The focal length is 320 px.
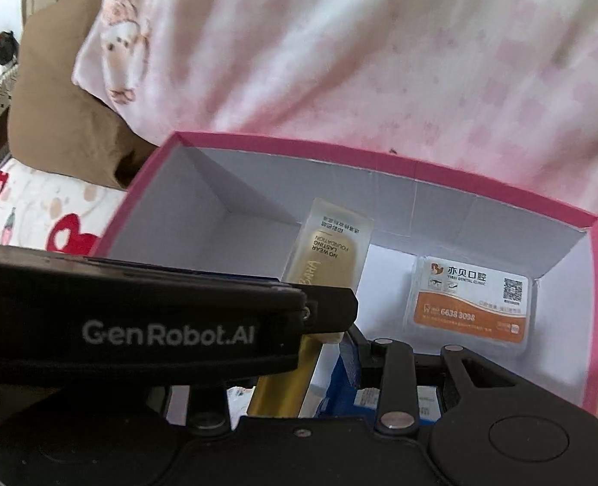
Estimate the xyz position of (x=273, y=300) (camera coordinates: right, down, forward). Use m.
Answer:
(-0.006, 0.013, 0.070)

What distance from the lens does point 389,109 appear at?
19.7cm

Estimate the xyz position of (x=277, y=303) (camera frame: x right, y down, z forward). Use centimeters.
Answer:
(-0.5, 1.3, 7.1)

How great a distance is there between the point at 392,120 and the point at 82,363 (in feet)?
0.704

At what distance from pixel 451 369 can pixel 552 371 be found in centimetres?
12.2

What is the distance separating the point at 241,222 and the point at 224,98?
4.44 inches

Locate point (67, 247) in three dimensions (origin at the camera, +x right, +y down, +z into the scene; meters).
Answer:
(-0.302, 0.003, 0.340)

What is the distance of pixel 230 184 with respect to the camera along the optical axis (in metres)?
0.252

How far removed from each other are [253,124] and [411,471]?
25.3 centimetres

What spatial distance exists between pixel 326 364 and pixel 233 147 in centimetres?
16.2

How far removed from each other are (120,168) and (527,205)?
1.222 feet

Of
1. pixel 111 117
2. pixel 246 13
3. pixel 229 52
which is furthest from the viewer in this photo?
pixel 111 117

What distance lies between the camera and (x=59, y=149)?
0.375 meters

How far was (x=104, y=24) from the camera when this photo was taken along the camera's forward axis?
224 mm

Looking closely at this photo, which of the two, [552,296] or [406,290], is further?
[406,290]

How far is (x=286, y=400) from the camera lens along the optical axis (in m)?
0.119

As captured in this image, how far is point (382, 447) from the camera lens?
0.047 m

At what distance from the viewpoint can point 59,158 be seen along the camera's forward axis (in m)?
0.385

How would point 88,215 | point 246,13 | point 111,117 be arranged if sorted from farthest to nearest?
point 88,215
point 111,117
point 246,13

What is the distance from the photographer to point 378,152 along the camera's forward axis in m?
0.163

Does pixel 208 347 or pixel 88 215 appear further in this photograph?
pixel 88 215

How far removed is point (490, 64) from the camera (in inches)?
5.52
